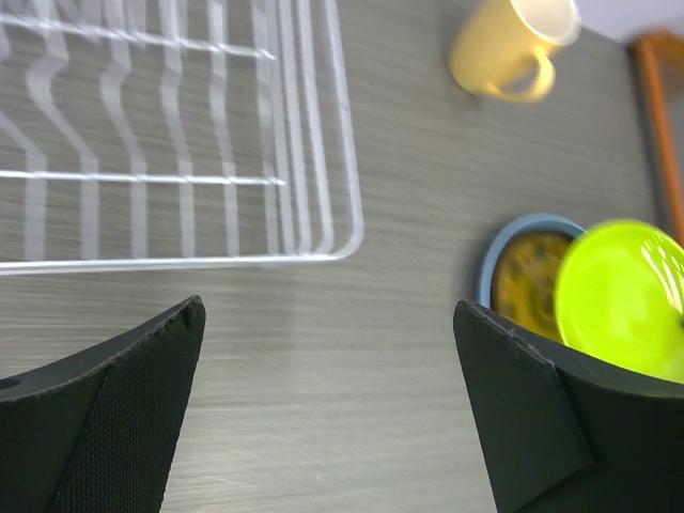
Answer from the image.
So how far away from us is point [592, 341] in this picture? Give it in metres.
Looks like 0.351 metres.

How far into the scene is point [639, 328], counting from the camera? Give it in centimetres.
It's about 36.2 centimetres away.

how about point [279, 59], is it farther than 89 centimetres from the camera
No.

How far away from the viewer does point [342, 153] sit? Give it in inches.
Depth: 14.7 inches.

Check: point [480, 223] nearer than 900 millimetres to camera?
Yes.

